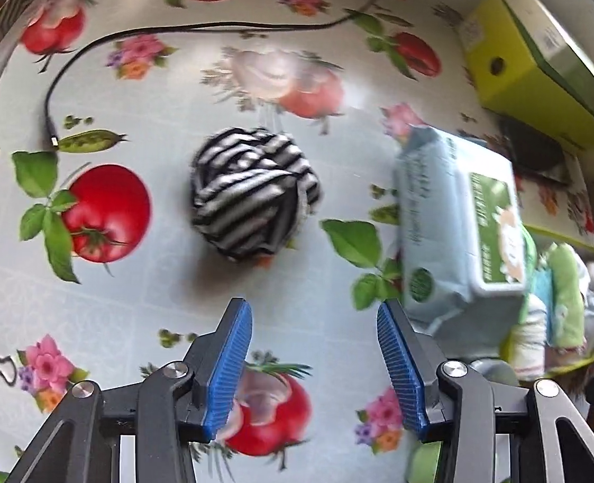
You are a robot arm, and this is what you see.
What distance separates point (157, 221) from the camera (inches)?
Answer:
7.9 inches
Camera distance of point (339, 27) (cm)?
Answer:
28.5 centimetres
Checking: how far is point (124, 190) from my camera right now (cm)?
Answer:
19.7 centimetres
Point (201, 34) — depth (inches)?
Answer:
9.3 inches
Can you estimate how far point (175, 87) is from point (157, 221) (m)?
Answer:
0.107 metres
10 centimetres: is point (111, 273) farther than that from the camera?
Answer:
yes
